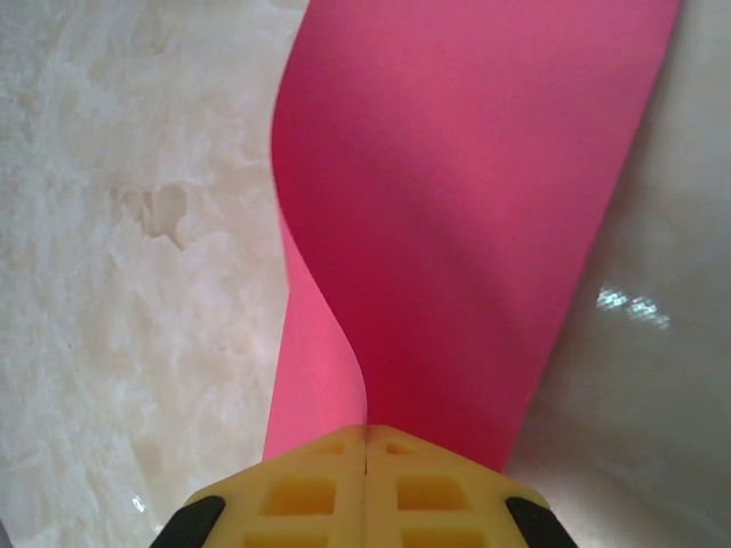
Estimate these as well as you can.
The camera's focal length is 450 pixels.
[request] In this picture, how far from the camera is the glossy table near 631,306?
[reply] 3.6 inches
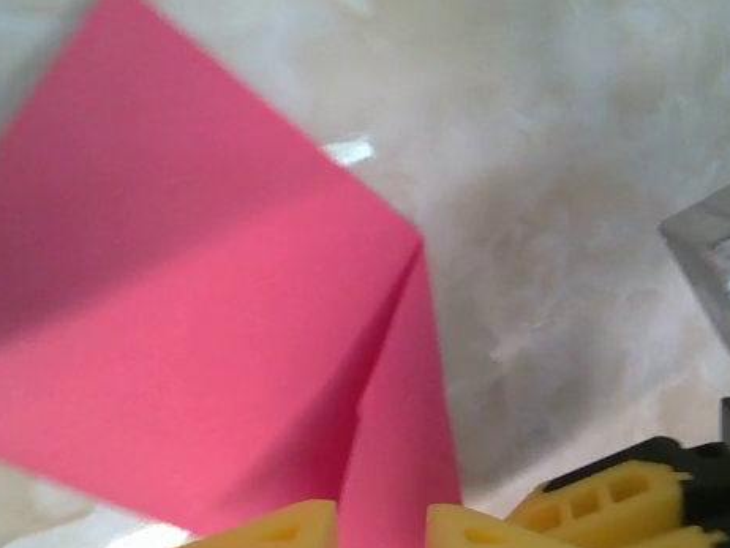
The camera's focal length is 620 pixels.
[request] In this picture, how far from the camera is the sheet near 184,316?
[reply] 5.7 inches
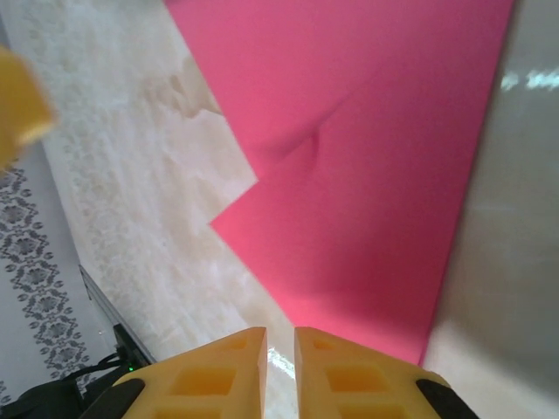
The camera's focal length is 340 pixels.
[request] In this picture, how far from the camera is the sheet near 376,157?
[reply] 3.6 inches
